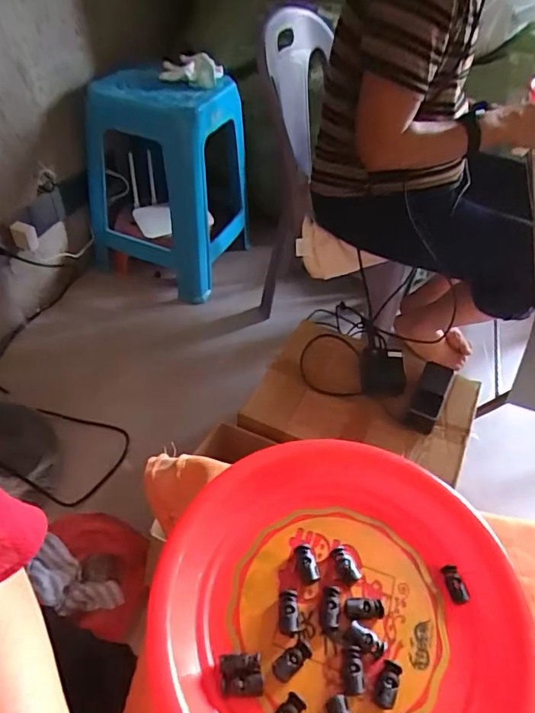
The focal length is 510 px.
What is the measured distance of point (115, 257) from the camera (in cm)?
135.8

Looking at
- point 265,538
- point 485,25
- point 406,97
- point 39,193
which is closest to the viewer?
point 265,538

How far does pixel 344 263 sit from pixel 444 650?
79.6cm

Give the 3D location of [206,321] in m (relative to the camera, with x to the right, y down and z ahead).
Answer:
(-0.156, -0.088, 1.297)

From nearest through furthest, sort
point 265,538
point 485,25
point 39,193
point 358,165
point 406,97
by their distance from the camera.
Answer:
point 265,538
point 406,97
point 358,165
point 39,193
point 485,25

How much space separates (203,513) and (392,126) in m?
0.714

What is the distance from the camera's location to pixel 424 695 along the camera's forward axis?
0.337m

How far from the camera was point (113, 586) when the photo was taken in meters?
0.803

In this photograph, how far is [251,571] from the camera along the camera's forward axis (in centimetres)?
38.2

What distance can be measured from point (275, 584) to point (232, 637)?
0.153 ft

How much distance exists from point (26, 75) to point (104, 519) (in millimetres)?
858

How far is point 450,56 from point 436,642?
0.882 m

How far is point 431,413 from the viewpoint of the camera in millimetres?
842

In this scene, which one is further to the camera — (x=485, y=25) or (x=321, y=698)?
(x=485, y=25)

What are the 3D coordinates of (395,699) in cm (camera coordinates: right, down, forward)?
(8.2, 22.0, 32.7)

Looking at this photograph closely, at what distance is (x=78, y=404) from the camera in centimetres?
111.5

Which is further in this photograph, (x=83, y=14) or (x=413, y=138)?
(x=83, y=14)

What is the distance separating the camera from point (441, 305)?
115.8 centimetres

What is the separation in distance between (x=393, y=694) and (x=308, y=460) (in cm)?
17.3

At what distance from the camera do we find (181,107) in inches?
43.41

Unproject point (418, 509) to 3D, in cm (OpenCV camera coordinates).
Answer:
(12.2, 12.5, 41.4)

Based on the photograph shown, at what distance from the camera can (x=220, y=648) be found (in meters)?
0.348

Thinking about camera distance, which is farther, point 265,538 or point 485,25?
point 485,25
